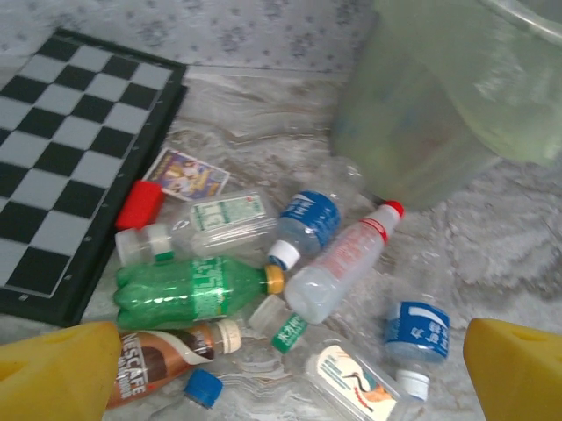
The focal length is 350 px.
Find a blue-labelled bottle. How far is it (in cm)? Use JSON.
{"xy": [313, 215], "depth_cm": 37.9}
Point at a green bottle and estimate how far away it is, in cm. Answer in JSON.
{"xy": [188, 291], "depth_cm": 31.5}
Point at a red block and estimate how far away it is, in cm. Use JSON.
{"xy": [143, 203], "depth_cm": 37.7}
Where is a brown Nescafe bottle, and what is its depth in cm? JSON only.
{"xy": [154, 355], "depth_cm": 28.9}
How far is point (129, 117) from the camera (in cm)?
41.5
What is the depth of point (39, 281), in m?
0.307
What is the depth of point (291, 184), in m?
0.472
